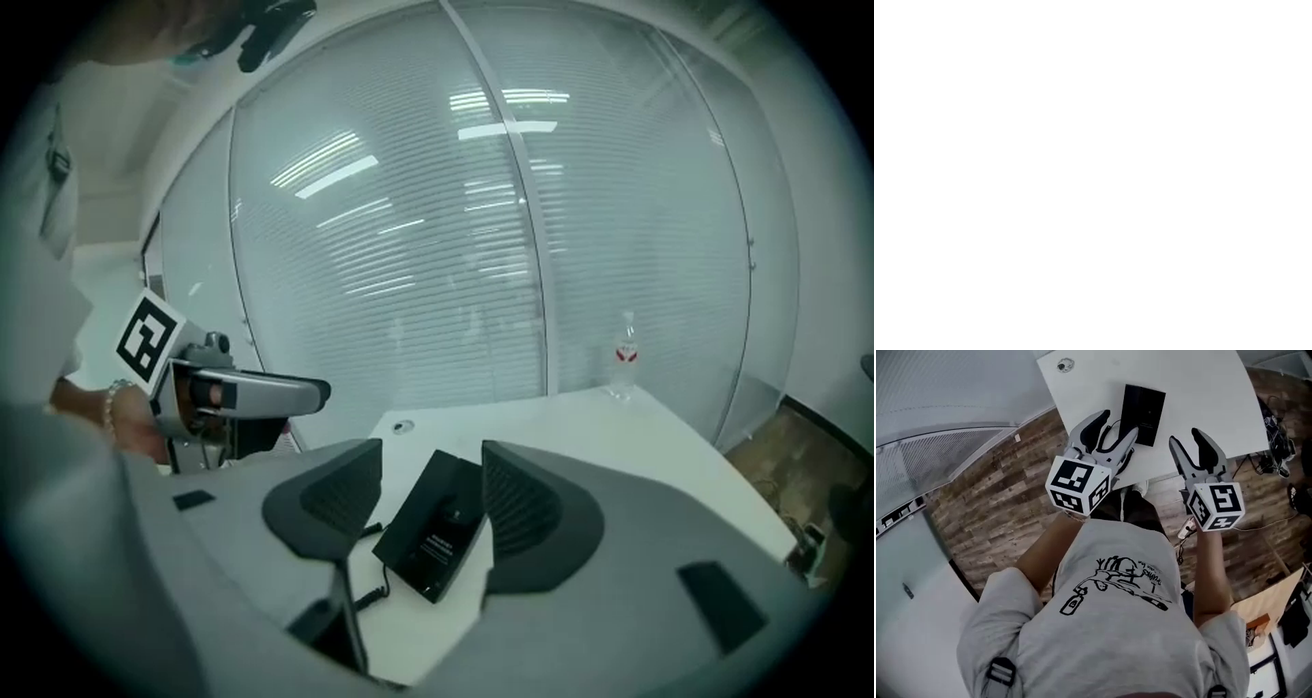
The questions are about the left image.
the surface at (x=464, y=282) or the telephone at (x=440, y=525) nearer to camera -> the telephone at (x=440, y=525)
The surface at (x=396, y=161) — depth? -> 48.0 cm
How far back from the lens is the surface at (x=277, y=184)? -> 53.4 cm
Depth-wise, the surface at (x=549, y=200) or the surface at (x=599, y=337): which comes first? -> the surface at (x=549, y=200)
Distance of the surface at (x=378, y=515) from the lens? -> 32.1 cm
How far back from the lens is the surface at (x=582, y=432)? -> 40.5 cm
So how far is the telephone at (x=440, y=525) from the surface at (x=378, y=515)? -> 16.7 cm
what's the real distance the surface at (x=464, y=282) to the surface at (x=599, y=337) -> 44.2 cm
